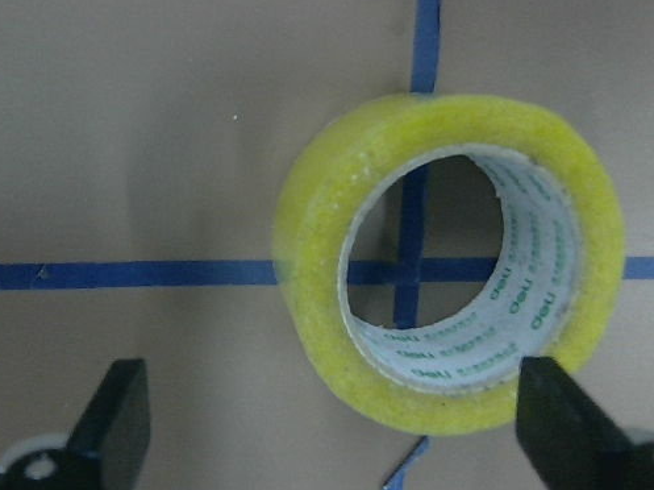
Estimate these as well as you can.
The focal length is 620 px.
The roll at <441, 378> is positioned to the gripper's right.
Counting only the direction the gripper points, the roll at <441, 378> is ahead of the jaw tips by 45 mm.
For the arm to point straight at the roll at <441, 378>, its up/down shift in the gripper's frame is 22 mm down.
